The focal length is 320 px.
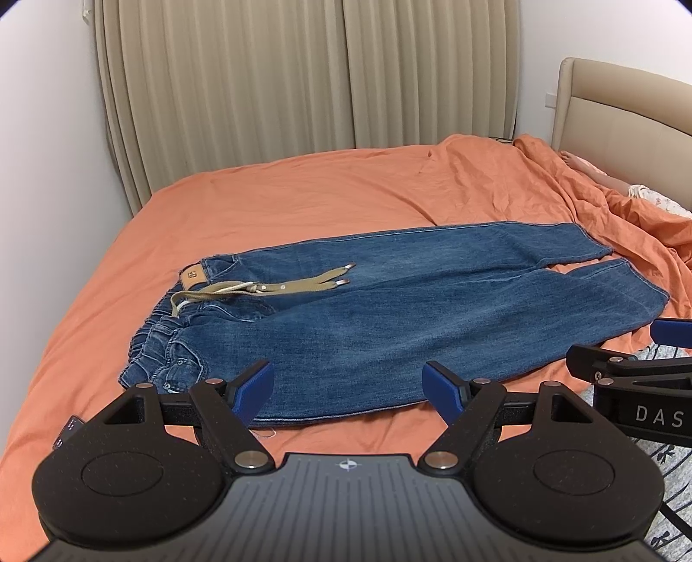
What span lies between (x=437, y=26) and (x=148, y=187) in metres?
1.883

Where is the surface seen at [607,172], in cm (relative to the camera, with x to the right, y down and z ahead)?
(122.7, -57.4, 107.8)

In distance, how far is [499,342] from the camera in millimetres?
411

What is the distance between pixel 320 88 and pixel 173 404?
175.3cm

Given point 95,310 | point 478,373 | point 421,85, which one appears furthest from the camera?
point 421,85

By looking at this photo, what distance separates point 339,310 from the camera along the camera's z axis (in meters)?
0.452

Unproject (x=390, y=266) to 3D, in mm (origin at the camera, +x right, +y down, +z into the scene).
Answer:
(74, -49, 573)

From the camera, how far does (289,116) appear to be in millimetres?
1490

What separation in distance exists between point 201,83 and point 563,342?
1.800m

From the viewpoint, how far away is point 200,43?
1.140 m

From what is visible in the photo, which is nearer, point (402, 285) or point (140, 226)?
point (402, 285)

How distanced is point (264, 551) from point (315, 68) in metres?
1.810

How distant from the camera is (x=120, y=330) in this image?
43.5 cm

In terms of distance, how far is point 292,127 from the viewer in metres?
1.522

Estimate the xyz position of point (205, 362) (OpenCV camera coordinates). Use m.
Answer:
(-0.184, 0.089, 0.377)

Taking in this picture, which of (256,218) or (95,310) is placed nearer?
(95,310)

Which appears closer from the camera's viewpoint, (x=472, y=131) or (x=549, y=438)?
(x=549, y=438)

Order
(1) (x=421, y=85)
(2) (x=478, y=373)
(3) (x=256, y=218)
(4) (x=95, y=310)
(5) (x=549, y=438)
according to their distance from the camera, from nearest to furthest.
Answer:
(5) (x=549, y=438) → (2) (x=478, y=373) → (4) (x=95, y=310) → (3) (x=256, y=218) → (1) (x=421, y=85)

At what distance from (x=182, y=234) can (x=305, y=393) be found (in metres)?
0.545

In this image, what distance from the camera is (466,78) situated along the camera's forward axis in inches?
60.56

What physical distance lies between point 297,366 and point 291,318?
6.9 cm

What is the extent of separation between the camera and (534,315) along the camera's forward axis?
0.432 meters

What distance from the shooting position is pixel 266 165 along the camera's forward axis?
1055 millimetres
